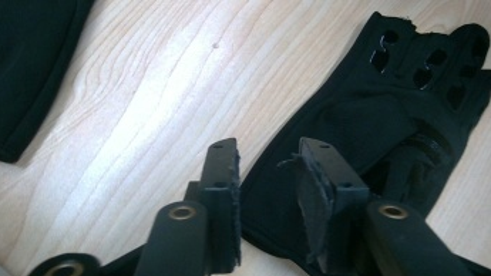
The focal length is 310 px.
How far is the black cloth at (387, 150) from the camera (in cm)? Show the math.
Actual span ~ 9.4 cm
Edges: (313, 96), (440, 189)
Span in pixels = sqrt((440 - 313)**2 + (189 - 96)**2) = 157 px
Distance from the camera = focal length * actual span / span in pixels = 310 * 9.4 / 157 = 18.6 cm
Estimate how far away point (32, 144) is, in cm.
17.9
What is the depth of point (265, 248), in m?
0.167
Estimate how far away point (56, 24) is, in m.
0.188
